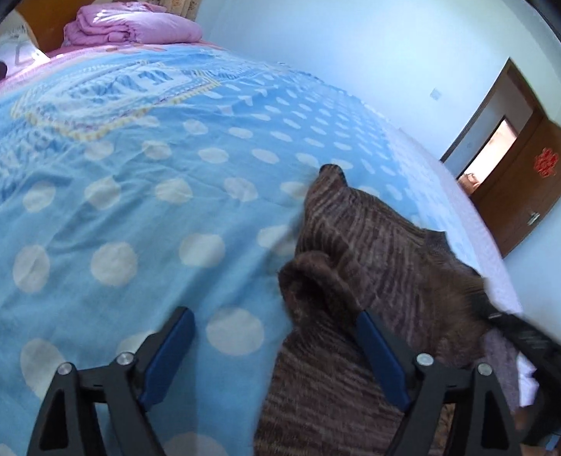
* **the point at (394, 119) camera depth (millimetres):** 1808
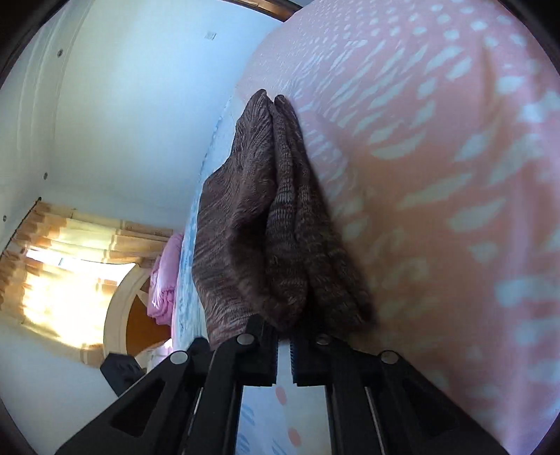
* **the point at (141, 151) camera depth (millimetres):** 1972
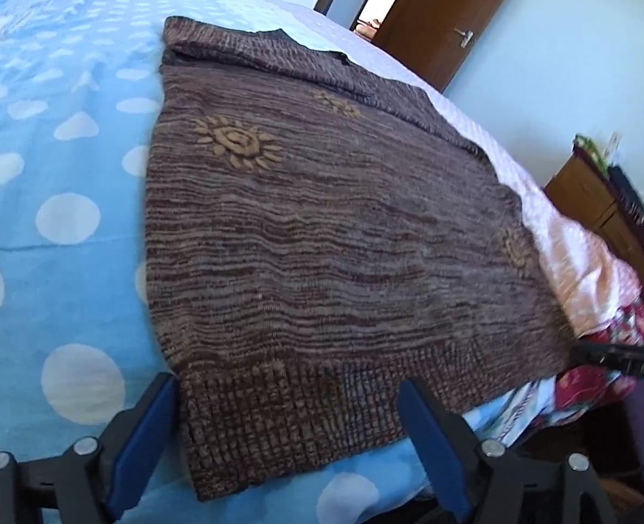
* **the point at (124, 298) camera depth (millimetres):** 109
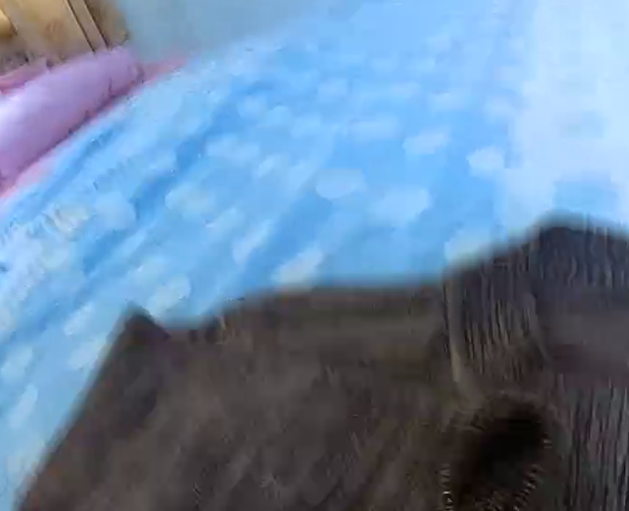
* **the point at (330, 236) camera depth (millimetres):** 280
